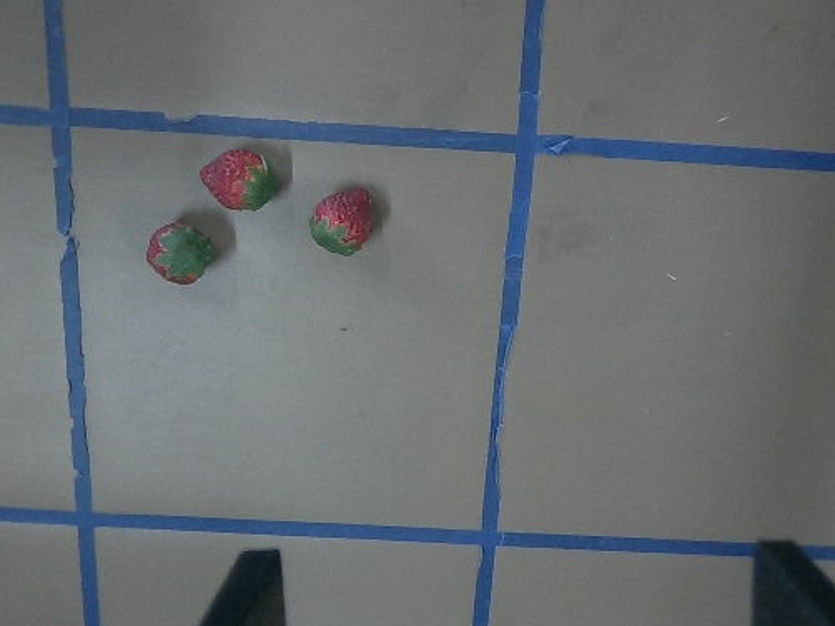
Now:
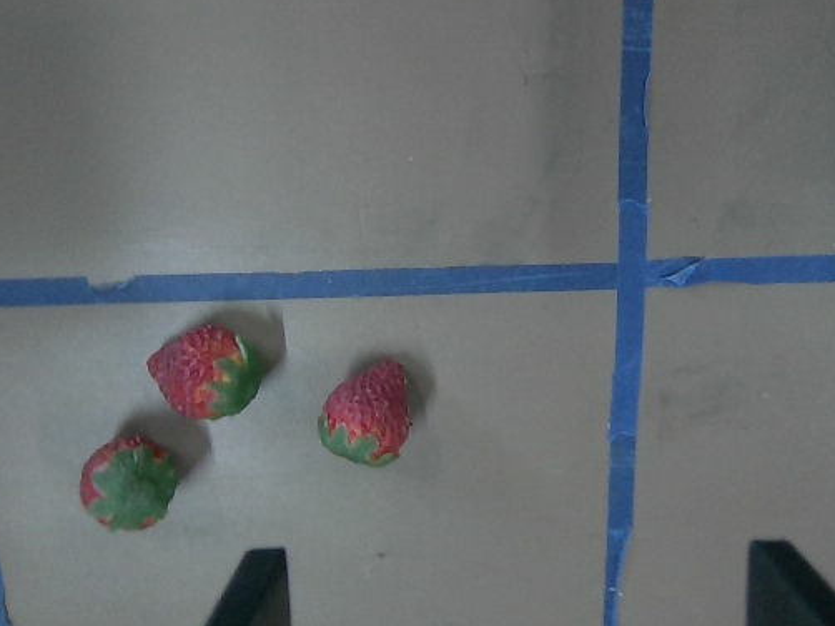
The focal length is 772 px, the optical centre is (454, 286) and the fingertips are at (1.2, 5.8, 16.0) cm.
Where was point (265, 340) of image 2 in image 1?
[278, 167]
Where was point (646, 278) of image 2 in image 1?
[535, 147]
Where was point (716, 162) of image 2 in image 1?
[584, 71]
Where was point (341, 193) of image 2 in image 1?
[338, 71]
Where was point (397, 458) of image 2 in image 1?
[360, 250]
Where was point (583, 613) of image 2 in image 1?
[479, 385]
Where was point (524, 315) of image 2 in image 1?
[453, 165]
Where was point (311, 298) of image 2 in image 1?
[312, 141]
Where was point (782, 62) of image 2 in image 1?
[631, 7]
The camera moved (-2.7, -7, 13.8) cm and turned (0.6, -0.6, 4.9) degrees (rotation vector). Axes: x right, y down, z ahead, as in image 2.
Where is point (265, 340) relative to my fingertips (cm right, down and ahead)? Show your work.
Same point in image 1: (278, 167)
Lens distortion: small
Without the rotation = (278, 167) rotated by (-0.6, 0.6, -4.9) degrees = (278, 191)
Disparity in y = 191 − 340 = -149 px
Pixels from centre = 191 − 286 = -95 px
Depth = (focal length × move down − pixels from centre × move ahead) ÷ disparity = (772 × (-7) − (-95) × 13.8) ÷ (-149) = (-5404 − (-1311)) ÷ (-149) = -4093 ÷ (-149) = 27.5 cm
Right of the camera = (x − centre x) × depth ÷ focal length = (265 − 454) × 27.5 ÷ 772 = -6.7 cm
Down from the camera = (y − centre y) × depth ÷ focal length = (340 − 286) × 27.5 ÷ 772 = 1.9 cm
Offset = (right, down, depth) − fingertips = (-6.7, 1.9, 27.5) − (1.2, 5.8, 16.0) = (-7.9, -3.9, 11.5) cm
Between the fingers? no
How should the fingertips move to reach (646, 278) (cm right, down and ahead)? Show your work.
Same point in image 1: (535, 147)
Lens distortion: small
Without the rotation = (535, 147) rotated by (-0.6, 0.6, -4.9) degrees = (531, 148)
Disparity in y = 148 − 278 = -130 px
Pixels from centre = 148 − 286 = -138 px
Depth = (focal length × move down − pixels from centre × move ahead) ÷ disparity = (772 × (-7) − (-138) × 13.8) ÷ (-130) = (-5404 − (-1904.4)) ÷ (-130) = -3499.6 ÷ (-130) = 26.9 cm
Right of the camera = (x − centre x) × depth ÷ focal length = (646 − 454) × 26.9 ÷ 772 = 6.7 cm
Down from the camera = (y − centre y) × depth ÷ focal length = (278 − 286) × 26.9 ÷ 772 = -0.3 cm
Offset = (right, down, depth) − fingertips = (6.7, -0.3, 26.9) − (1.2, 5.8, 16.0) = (5.5, -6.1, 10.9) cm
Between the fingers? no
